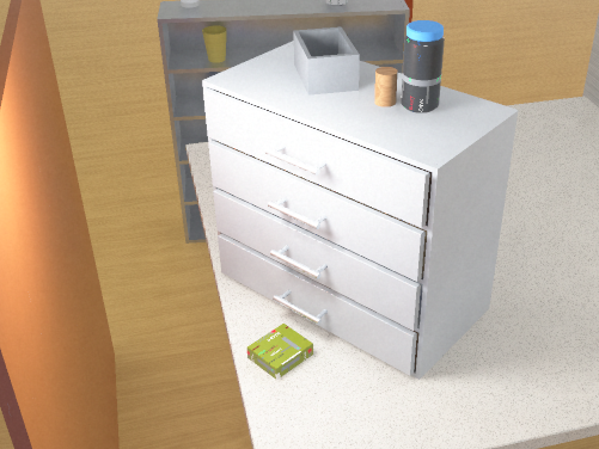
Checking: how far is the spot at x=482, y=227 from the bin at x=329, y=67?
0.37 metres
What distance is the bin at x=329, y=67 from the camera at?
1.30 metres
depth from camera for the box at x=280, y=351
1.38 metres
